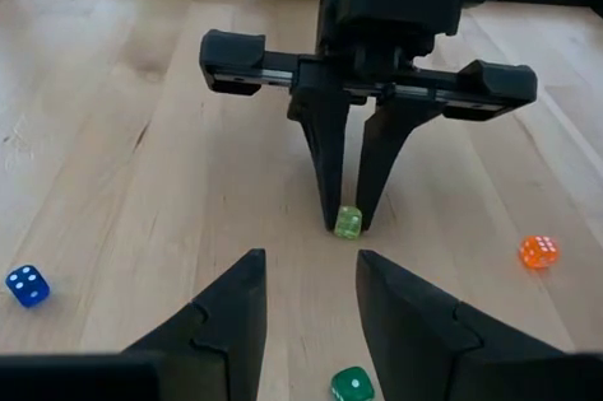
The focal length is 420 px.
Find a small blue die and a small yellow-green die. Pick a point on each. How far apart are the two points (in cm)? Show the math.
Small blue die: pixel (28, 287), depth ≈ 19.2 cm
Small yellow-green die: pixel (348, 220), depth ≈ 23.2 cm
Gap across the image ≈ 15.9 cm
Depth gap = 23.2 − 19.2 = 4.0 cm
Total distance = √(gap across the image² + depth gap²) = √(15.9² + 4.0²) = 16.4 cm
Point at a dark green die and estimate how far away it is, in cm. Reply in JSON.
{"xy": [351, 386], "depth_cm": 17.1}
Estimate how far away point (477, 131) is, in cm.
31.5
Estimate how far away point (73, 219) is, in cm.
23.5
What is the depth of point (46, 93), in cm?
31.6
